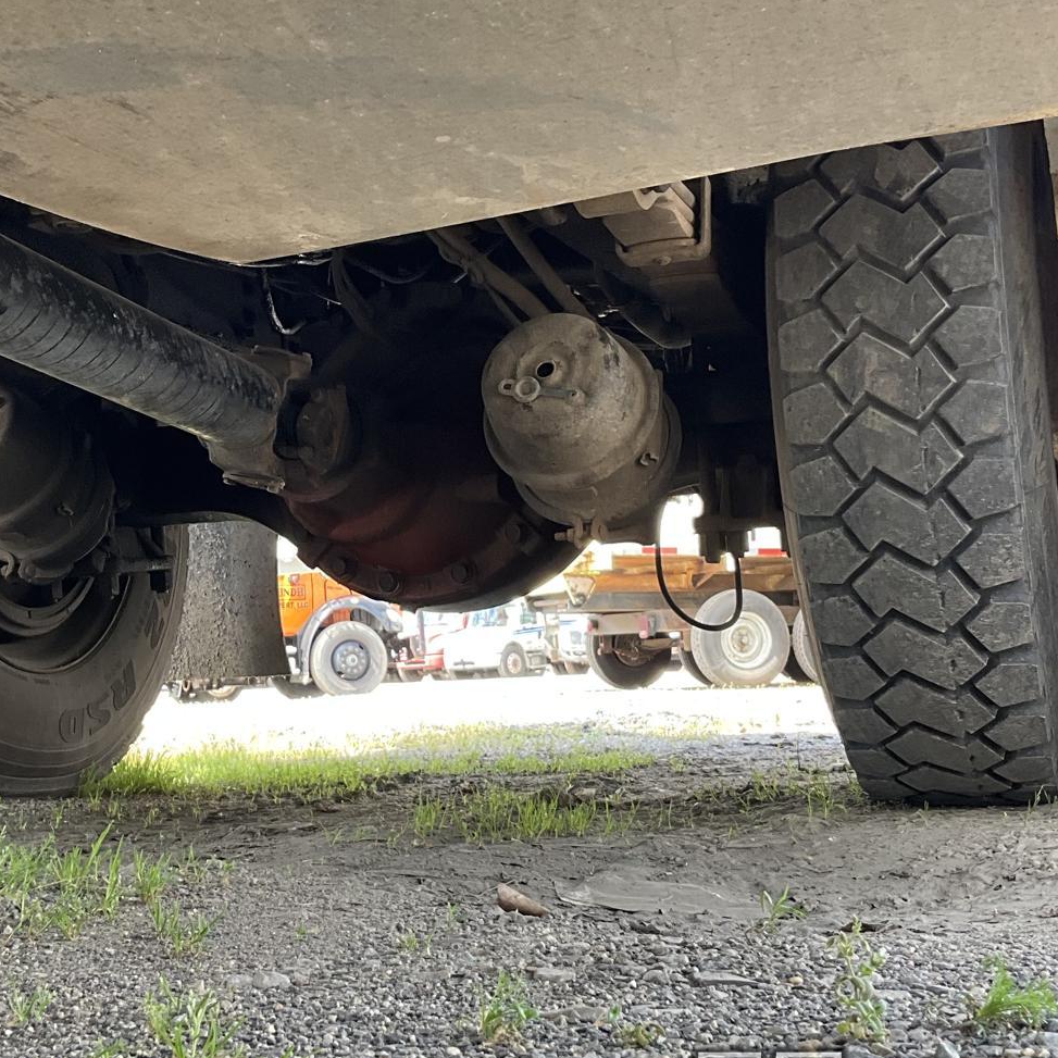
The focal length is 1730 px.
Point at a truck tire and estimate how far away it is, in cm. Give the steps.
Location: (924, 464)
Edges: (892, 145), (963, 797)
Size in pixels = sqrt((963 - 892)^2 + (797 - 145)^2) = 656 px
True size: about 101.7 cm
Depth = focal length * true size / size in pixels = 1730 * 101.7 / 656 = 268.2 cm
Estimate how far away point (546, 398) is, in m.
2.75
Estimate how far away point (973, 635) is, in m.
2.68
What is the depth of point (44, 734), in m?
3.75
